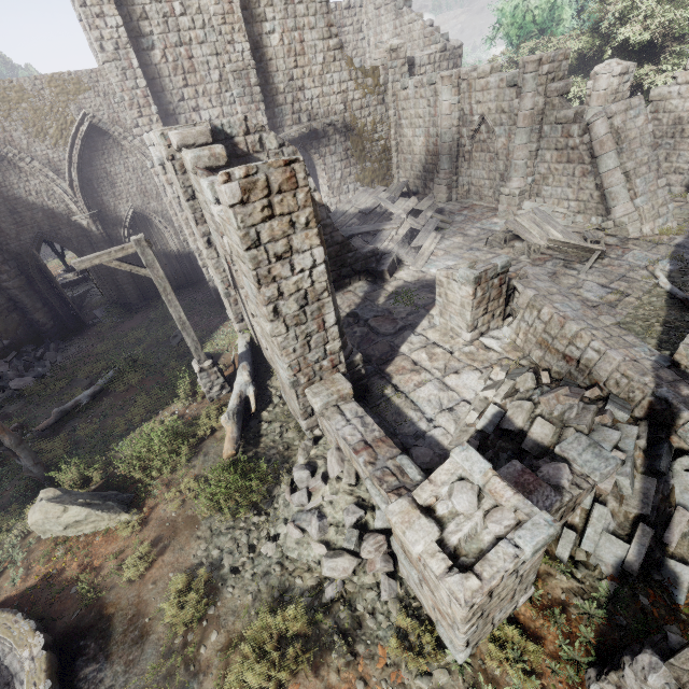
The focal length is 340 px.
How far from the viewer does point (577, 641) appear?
174 inches

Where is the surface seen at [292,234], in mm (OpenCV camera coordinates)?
(-858, -1813, 5660)

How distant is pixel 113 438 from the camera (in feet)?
31.3

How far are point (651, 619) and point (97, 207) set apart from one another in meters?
21.9

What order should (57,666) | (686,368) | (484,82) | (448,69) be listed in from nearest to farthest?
(57,666), (686,368), (484,82), (448,69)

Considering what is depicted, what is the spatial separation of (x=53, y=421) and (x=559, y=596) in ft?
44.1

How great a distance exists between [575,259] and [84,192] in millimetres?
20707

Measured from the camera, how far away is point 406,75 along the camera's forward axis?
20.6 meters

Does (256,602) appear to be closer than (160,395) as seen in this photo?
Yes

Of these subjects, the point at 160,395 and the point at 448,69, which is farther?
the point at 448,69

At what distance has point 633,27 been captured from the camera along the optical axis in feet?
53.8

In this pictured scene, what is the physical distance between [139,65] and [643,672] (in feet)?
73.2

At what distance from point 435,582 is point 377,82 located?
24.4 m

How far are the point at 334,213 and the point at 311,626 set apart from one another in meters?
14.7

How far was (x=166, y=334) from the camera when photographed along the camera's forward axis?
47.6 ft

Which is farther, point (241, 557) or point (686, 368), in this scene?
point (686, 368)

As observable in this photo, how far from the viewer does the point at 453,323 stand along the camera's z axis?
968 centimetres

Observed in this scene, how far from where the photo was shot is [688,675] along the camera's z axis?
3080 mm

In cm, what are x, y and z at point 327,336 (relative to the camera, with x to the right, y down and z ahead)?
(-34, -16, 699)

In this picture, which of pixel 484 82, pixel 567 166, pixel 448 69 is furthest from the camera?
pixel 448 69

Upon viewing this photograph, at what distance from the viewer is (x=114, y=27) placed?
1391cm

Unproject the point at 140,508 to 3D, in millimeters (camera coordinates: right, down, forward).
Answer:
(-4423, 3559, 7469)

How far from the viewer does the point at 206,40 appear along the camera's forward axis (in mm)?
15695
